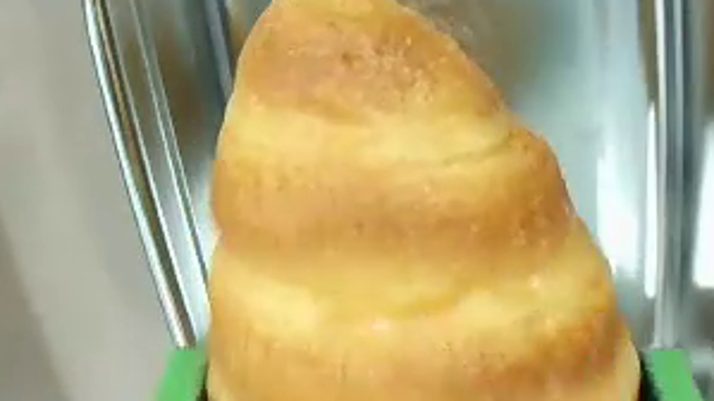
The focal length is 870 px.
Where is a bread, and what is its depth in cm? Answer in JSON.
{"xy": [414, 337], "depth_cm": 10.0}
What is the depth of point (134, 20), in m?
0.160
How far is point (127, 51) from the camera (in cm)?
15.8
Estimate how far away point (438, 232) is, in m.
0.102
